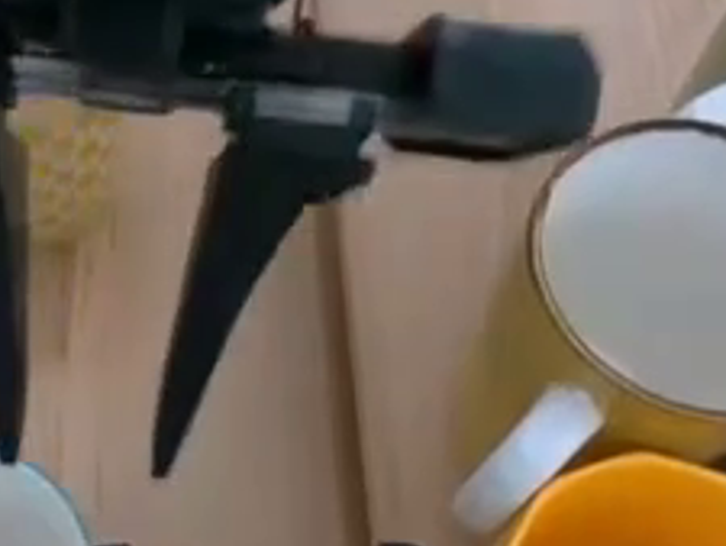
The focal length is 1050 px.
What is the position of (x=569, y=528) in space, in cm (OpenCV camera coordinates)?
(6.0, 7.6, 31.7)

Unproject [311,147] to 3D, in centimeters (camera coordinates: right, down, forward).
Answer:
(-1.1, -2.4, 20.7)

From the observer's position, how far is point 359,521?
418mm

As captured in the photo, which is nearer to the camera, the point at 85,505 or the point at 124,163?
the point at 85,505

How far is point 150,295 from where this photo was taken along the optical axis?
1.480ft

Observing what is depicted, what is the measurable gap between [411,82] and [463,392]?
0.193 metres

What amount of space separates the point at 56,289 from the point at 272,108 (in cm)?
26.6

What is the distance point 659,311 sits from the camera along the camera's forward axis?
30.1 cm

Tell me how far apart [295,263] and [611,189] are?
0.606 ft

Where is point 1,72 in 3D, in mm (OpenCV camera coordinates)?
(-72, -40, 205)

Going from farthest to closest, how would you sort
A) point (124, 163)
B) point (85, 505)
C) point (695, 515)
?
point (124, 163) → point (85, 505) → point (695, 515)

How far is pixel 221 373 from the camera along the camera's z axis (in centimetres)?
43.9

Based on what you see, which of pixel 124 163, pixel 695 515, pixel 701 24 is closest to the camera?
pixel 695 515

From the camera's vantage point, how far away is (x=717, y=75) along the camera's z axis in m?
0.390

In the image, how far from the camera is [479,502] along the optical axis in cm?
29.2

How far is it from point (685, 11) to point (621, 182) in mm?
237

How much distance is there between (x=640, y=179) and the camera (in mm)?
323

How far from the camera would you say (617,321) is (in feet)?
0.971

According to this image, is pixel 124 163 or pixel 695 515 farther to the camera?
pixel 124 163

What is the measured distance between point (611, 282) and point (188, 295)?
135mm

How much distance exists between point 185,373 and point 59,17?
7.5 cm

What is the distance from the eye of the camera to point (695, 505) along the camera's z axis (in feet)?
0.992
